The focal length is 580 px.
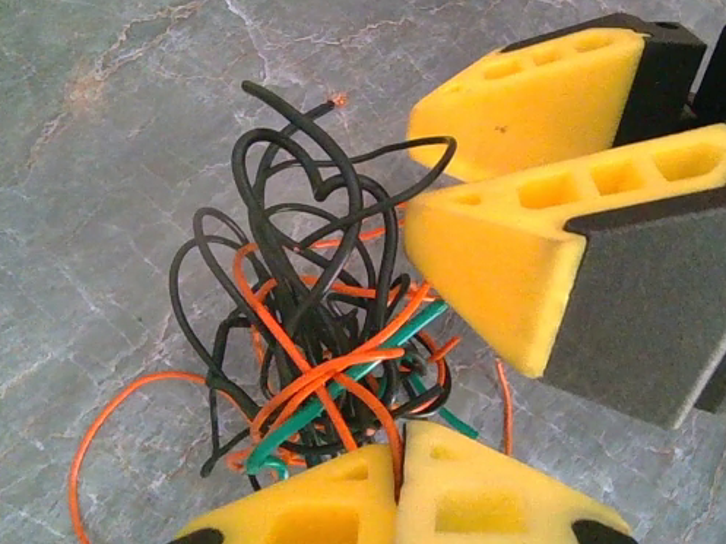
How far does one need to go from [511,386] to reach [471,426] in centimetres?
2.2

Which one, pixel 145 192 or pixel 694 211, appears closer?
pixel 694 211

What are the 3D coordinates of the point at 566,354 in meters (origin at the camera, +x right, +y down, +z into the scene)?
(0.038, 0.015, 0.105)

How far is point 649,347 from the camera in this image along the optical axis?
0.102m

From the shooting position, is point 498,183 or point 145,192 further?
point 145,192

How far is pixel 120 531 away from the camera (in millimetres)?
180

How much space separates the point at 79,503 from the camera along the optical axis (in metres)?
0.179

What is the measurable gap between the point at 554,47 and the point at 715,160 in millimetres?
68

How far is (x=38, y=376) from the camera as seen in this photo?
0.181 m

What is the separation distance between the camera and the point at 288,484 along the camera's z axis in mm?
75

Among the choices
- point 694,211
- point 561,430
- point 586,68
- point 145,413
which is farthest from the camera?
point 561,430

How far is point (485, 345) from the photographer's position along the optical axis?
214 millimetres

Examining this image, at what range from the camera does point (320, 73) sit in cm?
21.4

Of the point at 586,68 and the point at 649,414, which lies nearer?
the point at 649,414

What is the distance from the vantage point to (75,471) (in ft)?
0.590

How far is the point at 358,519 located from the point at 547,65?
11.9 centimetres

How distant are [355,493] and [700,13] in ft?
0.958

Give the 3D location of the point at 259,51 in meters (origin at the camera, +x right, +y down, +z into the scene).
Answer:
(-0.038, -0.081, 0.210)

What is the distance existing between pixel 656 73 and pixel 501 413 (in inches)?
5.03

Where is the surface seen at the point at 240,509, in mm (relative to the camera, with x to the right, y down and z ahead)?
(-14, 28, 70)

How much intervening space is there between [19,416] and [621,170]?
17.9cm

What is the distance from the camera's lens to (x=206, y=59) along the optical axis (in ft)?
0.673

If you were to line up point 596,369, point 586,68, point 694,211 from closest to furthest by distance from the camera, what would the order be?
point 694,211
point 596,369
point 586,68
